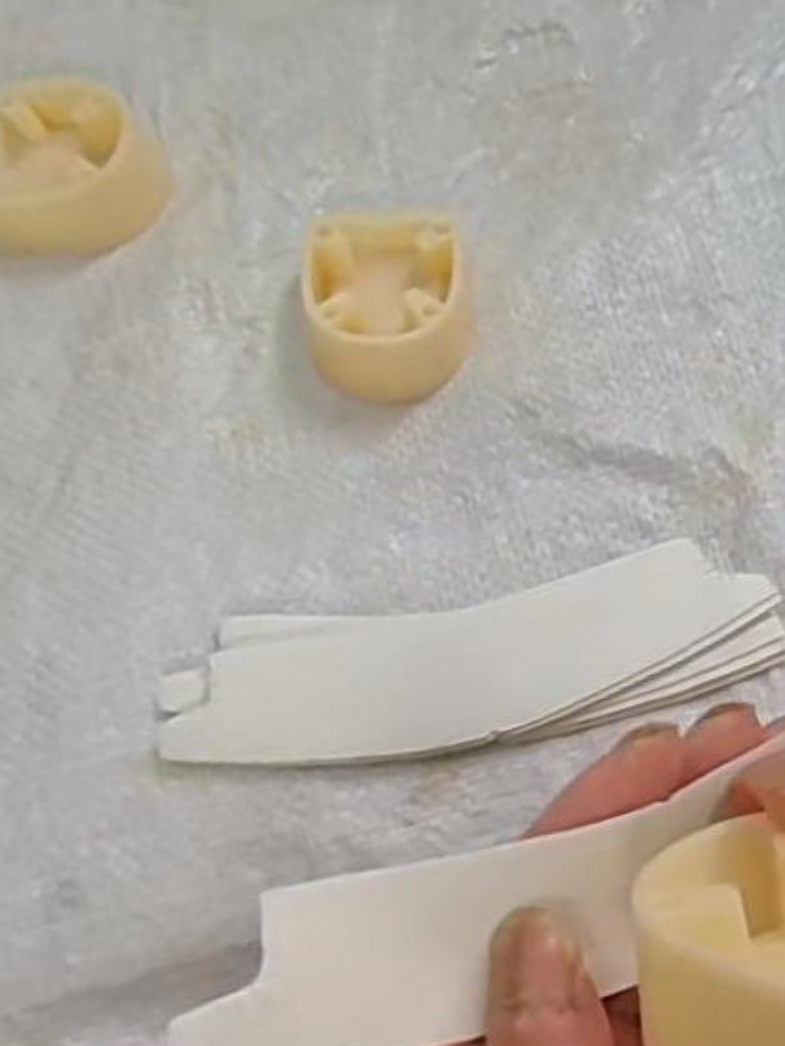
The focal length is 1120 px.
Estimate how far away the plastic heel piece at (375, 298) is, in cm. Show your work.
Edges: (385, 215), (385, 403)
True size ≈ 5.4 cm
Size in pixels = 403 − 215 = 188 px
Distance = focal length × true size ÷ size in pixels = 1120 × 5.4 ÷ 188 = 32.2 cm
